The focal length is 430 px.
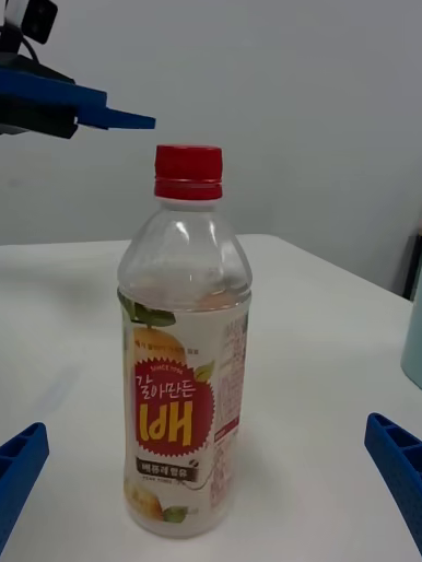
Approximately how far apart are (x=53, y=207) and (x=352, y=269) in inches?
47.14

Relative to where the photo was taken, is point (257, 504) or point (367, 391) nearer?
point (257, 504)

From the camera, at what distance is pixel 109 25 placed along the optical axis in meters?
1.260

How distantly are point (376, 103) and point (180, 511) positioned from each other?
1705 mm

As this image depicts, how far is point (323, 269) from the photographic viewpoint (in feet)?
2.494

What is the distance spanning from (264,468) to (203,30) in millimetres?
1386

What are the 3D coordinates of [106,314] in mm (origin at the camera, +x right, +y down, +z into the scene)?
(-129, 42, 527)

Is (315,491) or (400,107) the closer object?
(315,491)

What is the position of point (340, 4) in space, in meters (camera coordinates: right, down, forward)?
(0.424, -0.904, 1.461)

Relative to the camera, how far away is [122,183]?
140.2cm

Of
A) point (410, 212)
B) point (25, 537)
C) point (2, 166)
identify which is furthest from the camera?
point (410, 212)

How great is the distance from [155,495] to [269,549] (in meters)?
0.071

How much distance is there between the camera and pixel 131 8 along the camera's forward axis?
4.150 ft

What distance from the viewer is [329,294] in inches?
25.09

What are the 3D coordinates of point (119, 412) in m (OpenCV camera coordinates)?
(-0.074, 0.106, 0.339)

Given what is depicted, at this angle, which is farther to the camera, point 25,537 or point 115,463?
point 115,463

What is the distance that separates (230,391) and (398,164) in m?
1.751

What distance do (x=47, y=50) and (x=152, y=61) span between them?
29.9 centimetres

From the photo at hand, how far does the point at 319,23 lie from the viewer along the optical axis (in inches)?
57.28

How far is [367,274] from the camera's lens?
72.94 inches

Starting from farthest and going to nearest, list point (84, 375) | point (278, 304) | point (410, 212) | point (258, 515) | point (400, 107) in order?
point (410, 212)
point (400, 107)
point (278, 304)
point (84, 375)
point (258, 515)

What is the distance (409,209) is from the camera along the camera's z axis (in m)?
1.814

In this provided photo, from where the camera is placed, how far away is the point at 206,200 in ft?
0.635
